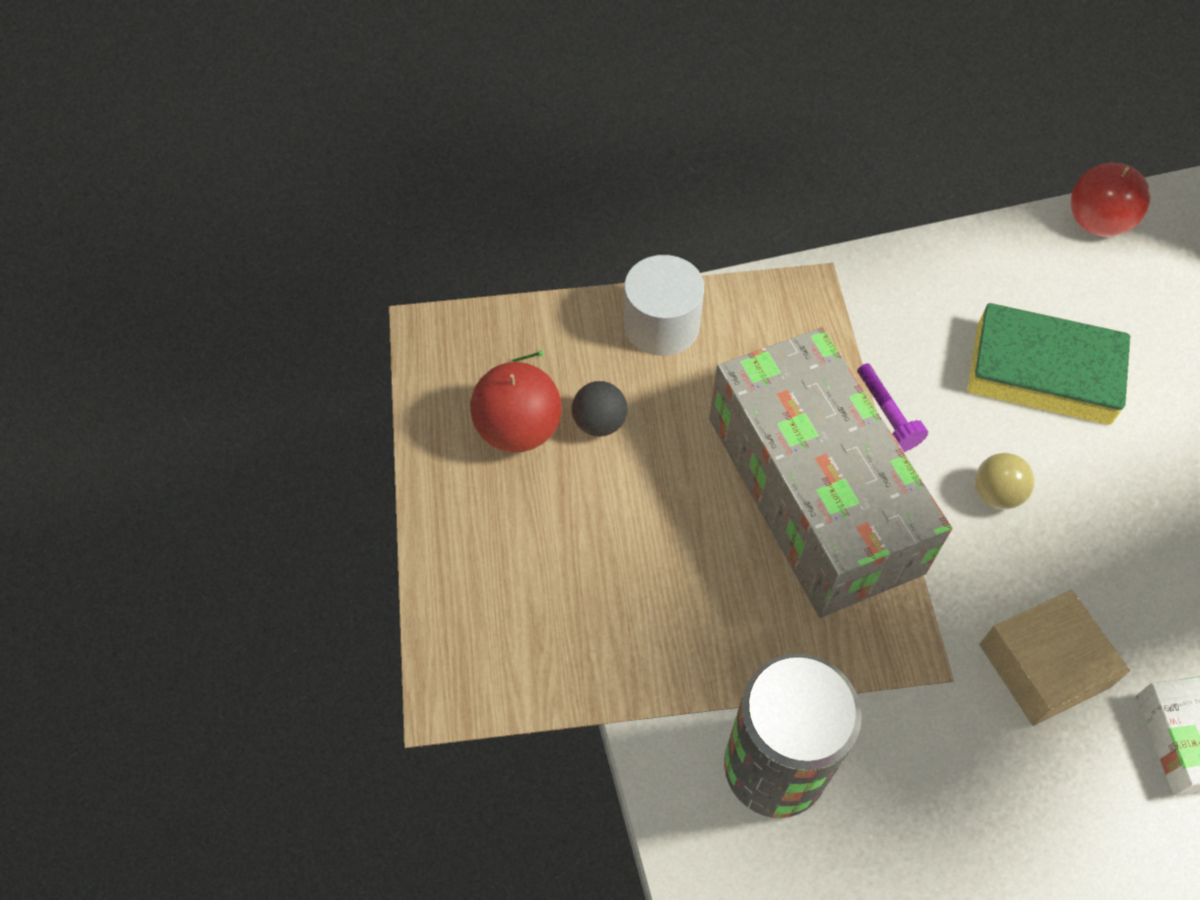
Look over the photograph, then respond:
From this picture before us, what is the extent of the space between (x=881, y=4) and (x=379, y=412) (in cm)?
144.5

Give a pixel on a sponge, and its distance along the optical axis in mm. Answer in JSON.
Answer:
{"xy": [1050, 363], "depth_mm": 861}

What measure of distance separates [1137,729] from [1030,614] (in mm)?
101

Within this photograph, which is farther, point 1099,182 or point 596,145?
point 596,145

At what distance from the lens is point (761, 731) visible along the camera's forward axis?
624mm

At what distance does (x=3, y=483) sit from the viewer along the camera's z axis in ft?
6.237

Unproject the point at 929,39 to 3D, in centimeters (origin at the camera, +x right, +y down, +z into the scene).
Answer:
(70.2, -87.5, 243.8)

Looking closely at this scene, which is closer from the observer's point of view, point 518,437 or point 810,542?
point 810,542

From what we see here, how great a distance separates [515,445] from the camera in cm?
82.0

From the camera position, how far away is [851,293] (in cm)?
93.0

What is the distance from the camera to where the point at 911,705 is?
29.77 inches

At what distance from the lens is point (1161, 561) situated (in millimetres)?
808

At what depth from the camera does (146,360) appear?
202.6 cm

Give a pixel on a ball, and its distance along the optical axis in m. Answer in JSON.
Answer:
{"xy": [599, 408], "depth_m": 0.828}

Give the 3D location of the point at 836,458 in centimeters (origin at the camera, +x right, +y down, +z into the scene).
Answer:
(15.8, 0.6, 76.5)

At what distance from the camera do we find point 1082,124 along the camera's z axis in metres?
2.308

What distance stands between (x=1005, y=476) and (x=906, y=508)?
0.332 feet

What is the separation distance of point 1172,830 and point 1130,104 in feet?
6.599

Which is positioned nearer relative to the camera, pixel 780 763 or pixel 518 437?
pixel 780 763
